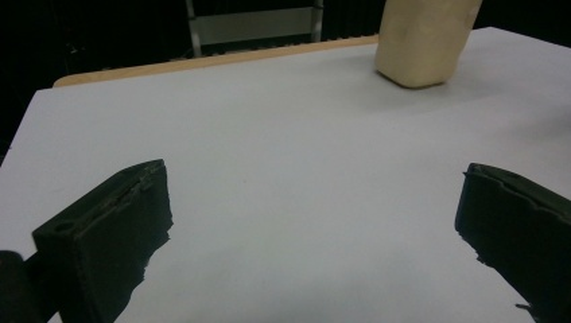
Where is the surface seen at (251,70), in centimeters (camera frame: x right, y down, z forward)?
(-4.8, -12.7, 40.7)

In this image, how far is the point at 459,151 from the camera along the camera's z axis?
0.875ft

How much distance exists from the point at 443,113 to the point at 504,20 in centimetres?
92.6

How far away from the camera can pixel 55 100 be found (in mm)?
331

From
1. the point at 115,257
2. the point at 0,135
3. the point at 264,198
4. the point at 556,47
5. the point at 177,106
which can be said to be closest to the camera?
the point at 115,257

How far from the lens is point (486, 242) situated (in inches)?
3.19

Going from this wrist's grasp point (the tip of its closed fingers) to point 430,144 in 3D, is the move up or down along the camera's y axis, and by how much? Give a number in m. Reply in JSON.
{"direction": "up", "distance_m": 0.024}

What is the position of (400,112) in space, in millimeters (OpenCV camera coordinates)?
(126, -55, 321)

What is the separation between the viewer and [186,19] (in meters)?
1.577

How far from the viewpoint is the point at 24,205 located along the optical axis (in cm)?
20.9

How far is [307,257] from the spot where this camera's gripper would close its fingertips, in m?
0.083

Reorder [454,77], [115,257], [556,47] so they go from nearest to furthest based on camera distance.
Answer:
1. [115,257]
2. [454,77]
3. [556,47]

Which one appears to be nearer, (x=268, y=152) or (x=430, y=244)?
(x=430, y=244)

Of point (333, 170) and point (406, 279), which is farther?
point (333, 170)

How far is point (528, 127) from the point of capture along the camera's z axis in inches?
11.88

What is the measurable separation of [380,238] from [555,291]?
129 mm

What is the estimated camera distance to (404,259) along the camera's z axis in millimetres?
179

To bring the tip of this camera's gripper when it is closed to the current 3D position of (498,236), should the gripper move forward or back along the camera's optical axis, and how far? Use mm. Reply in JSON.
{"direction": "back", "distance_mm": 37}

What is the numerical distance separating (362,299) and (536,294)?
0.340ft

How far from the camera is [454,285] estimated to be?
0.166 metres

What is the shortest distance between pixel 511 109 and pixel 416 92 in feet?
0.337

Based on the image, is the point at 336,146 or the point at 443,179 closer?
the point at 443,179

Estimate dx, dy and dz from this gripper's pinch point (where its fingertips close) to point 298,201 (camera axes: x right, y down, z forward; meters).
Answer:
(0.000, 0.021, 0.102)

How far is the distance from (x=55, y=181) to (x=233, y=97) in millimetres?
188

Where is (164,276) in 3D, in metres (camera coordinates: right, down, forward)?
(-0.070, 0.066, 0.168)

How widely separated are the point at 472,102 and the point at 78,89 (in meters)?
0.473

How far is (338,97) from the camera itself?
345 mm
